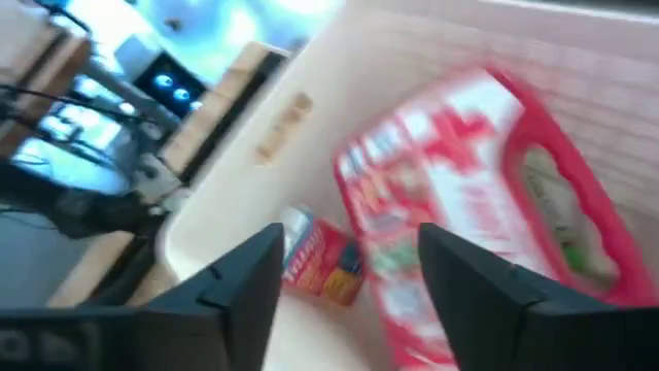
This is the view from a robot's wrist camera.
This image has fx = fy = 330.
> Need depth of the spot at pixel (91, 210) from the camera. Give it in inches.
19.8 inches
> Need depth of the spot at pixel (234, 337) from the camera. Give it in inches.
2.5 inches
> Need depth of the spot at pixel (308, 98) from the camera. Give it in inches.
13.4 inches
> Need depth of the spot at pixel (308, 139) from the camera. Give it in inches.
14.4 inches
